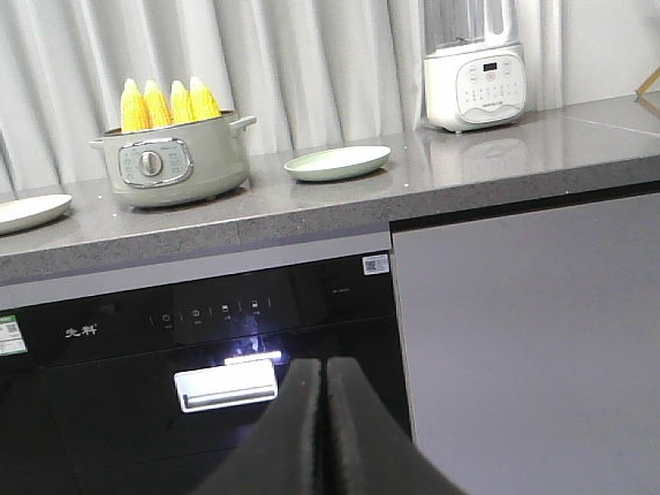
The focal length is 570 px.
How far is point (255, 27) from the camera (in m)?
1.36
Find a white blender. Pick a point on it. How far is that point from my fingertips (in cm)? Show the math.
Where the fingertips would meet: pixel (324, 401), depth ~ 12.0 cm
White blender: pixel (475, 60), depth ~ 120.1 cm
Ahead = object depth - fingertip depth = 120.1 - 12.0 = 108.1 cm
Right of the fingertips ~ 31.6 cm
Down from the fingertips ~ -44.6 cm
Total distance = sqrt(ahead**2 + right**2 + down**2) = sqrt(108.1**2 + 31.6**2 + (-44.6)**2) = 121.1 cm
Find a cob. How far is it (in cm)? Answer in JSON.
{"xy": [134, 112], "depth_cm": 105.0}
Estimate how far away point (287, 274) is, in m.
0.90
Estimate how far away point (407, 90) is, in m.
1.43
